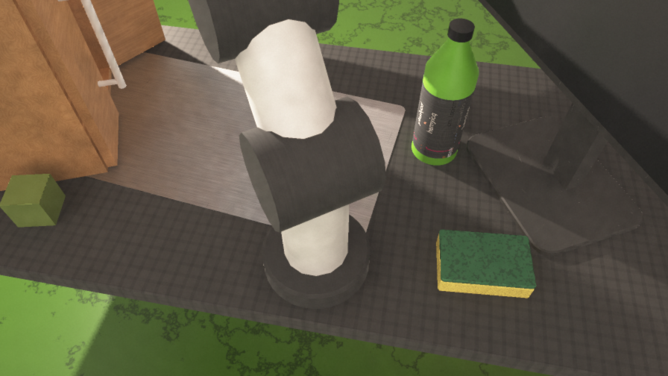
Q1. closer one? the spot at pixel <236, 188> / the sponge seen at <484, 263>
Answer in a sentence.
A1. Of the spot at pixel <236, 188> and the sponge seen at <484, 263>, the one in front from the camera's view is the sponge seen at <484, 263>.

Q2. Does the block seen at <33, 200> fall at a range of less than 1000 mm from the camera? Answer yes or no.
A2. Yes

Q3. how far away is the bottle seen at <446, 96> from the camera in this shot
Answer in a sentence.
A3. The distance from the camera to the bottle seen at <446, 96> comes out to 648 mm.

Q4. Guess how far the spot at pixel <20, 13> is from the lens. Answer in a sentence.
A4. The distance between the lens and the spot at pixel <20, 13> is 538 mm.

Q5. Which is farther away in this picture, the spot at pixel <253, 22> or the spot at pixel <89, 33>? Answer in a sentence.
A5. Of the spot at pixel <253, 22> and the spot at pixel <89, 33>, the one with the larger depth is the spot at pixel <89, 33>.

